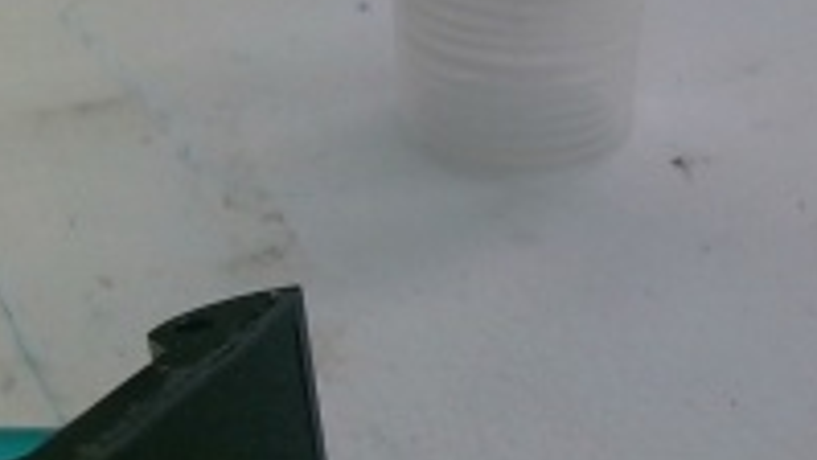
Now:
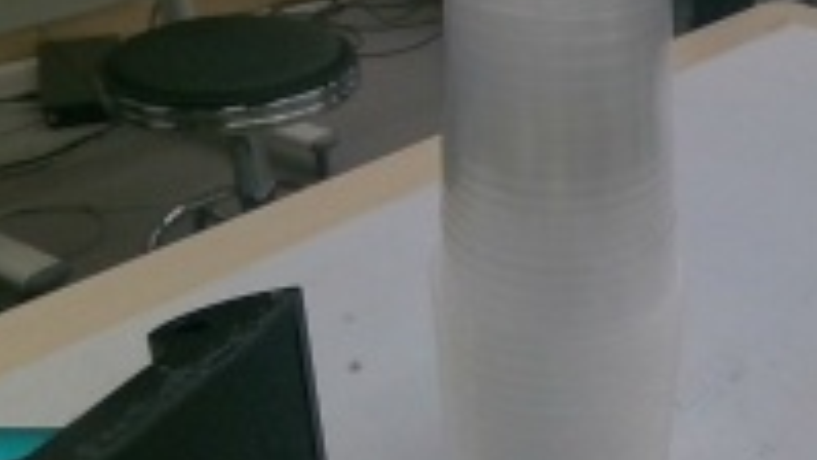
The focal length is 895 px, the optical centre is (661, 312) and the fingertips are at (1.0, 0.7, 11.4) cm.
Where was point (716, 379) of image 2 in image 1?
[728, 69]
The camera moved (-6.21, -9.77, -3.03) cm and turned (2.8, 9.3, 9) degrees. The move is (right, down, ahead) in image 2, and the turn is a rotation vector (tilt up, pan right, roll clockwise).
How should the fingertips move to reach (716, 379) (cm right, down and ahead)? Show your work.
In image 1: (728, 69)
Lens distortion: small
With the camera's turn undone = (728, 69) rotated by (-2.8, -9.3, -9) degrees = (548, 118)
Disparity in y = 118 - 379 = -261 px
Pixels from centre = 118 - 312 = -194 px
Depth = (focal length * move down - pixels from centre * move ahead) / disparity = (895 * (-9.77) - (-194) * (-3.03)) / (-261) = (-8744.15 - 587.82) / (-261) = -9331.97 / (-261) = 35.8 cm
Right of the camera = (x - centre x) * depth / focal length = (716 - 661) * 35.8 / 895 = 2.2 cm
Down from the camera = (y - centre y) * depth / focal length = (379 - 312) * 35.8 / 895 = 2.7 cm
From the fingertips = (right, down, depth) - fingertips = (2.2, 2.7, 35.8) - (1.0, 0.7, 11.4) = (1.2, 2.0, 24.4) cm
Would closing now pinch that exact spot? no
